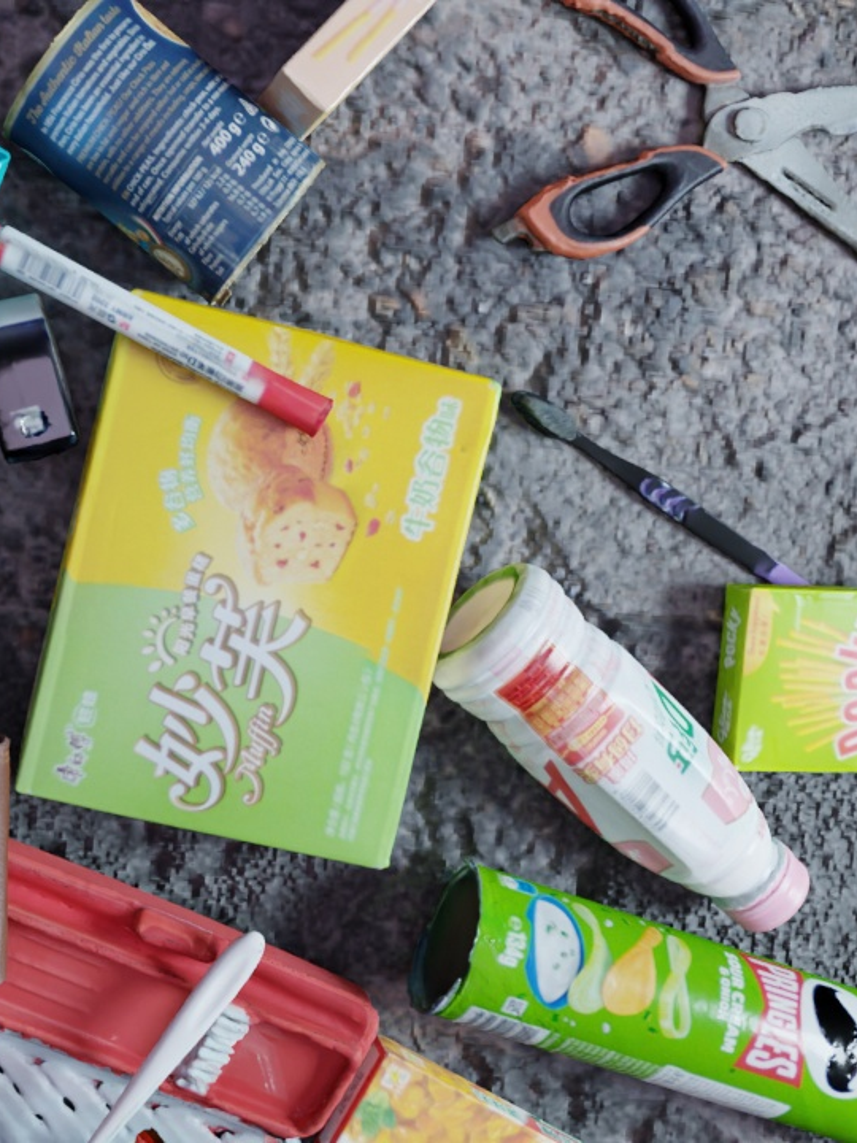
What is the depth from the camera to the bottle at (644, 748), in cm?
63.8
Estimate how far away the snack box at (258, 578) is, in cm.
60.7
